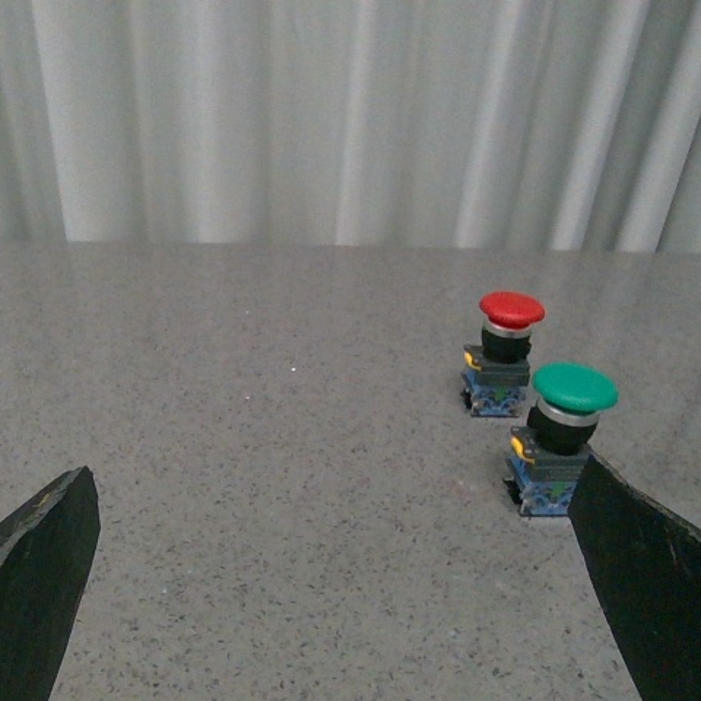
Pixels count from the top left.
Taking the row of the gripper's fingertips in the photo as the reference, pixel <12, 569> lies below it.
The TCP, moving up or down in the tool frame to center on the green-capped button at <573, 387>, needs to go 8 cm down.
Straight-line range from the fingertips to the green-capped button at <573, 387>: 22 cm.
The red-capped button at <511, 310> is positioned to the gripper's right.
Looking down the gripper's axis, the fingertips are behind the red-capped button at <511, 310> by 24 cm.
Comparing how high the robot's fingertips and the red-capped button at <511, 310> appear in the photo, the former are lower.
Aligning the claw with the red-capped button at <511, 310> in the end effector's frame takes 14 cm right and 8 cm down.
